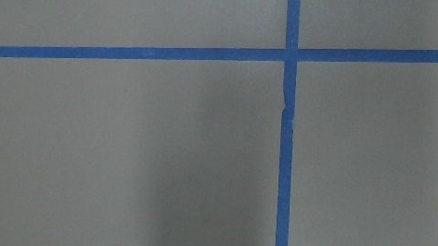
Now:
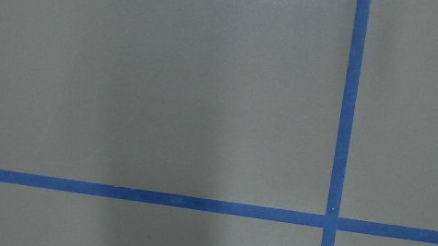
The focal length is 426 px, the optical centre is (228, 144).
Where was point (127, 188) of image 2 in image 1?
[105, 49]
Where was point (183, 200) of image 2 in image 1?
[154, 54]
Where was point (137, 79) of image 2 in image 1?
out of view
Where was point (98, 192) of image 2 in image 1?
[80, 56]
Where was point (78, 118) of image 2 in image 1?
out of view
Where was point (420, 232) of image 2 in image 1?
[380, 56]
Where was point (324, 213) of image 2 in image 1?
[284, 47]
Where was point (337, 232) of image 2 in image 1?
[300, 66]
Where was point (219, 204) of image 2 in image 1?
[188, 53]
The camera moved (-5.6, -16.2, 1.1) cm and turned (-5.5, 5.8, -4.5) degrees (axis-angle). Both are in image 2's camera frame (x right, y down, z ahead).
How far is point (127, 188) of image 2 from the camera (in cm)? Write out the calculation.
Match in image 1: (105, 49)
Lens distortion: small
Corrected for the turn = (105, 49) rotated by (5.5, -5.8, 4.5) degrees = (63, -11)
Shift in y = -11 − 188 = -199 px
Pixels from centre = -11 − 144 = -155 px
Depth = (focal length × move down − pixels from centre × move ahead) ÷ shift = (426 × (-16.2) − (-155) × 1.1) ÷ (-199) = (-6901.2 − (-170.5)) ÷ (-199) = -6730.7 ÷ (-199) = 33.8 cm
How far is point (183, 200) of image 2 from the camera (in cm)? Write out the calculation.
Match in image 1: (154, 54)
Lens distortion: small
Corrected for the turn = (154, 54) rotated by (5.5, -5.8, 4.5) degrees = (115, 0)
Shift in y = 0 − 200 = -200 px
Pixels from centre = 0 − 144 = -144 px
Depth = (focal length × move down − pixels from centre × move ahead) ÷ shift = (426 × (-16.2) − (-144) × 1.1) ÷ (-200) = (-6901.2 − (-158.4)) ÷ (-200) = -6742.8 ÷ (-200) = 33.7 cm
